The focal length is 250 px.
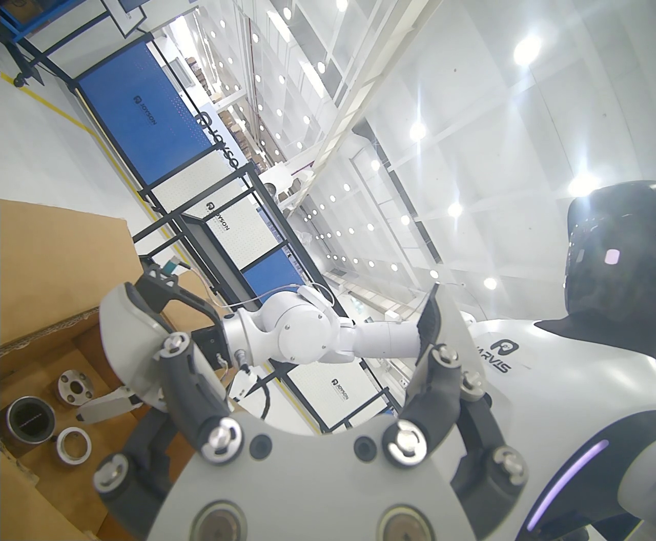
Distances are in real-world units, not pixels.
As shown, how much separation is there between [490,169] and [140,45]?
516.7 cm

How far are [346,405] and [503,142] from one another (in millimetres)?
4605

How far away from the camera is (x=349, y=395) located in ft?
11.717

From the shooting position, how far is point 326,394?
352.6 cm

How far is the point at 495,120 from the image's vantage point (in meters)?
3.445

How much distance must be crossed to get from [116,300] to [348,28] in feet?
17.772

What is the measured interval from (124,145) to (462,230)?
216.30 inches

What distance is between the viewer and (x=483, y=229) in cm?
438.5

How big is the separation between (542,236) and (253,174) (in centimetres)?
485.1

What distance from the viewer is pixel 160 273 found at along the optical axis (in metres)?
0.243

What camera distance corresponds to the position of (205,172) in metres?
2.963

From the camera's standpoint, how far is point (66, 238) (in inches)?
9.87

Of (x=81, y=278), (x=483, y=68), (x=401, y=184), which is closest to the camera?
(x=81, y=278)

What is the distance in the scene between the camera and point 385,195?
17.975 ft

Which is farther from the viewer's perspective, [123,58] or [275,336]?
[123,58]

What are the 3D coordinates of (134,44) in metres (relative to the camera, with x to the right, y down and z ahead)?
(-2.113, -2.728, 2.616)

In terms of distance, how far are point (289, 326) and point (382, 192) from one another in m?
5.745

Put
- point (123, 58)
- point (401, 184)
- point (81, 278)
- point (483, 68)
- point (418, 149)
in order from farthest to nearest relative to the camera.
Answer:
point (401, 184)
point (418, 149)
point (483, 68)
point (123, 58)
point (81, 278)

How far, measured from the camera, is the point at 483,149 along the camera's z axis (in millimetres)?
3759

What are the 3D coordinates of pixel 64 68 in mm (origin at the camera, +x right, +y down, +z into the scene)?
(-2728, -2264, 2330)

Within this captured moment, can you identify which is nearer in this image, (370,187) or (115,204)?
(115,204)

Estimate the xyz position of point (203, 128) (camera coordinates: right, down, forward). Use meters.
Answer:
(-1.337, -1.775, 2.900)
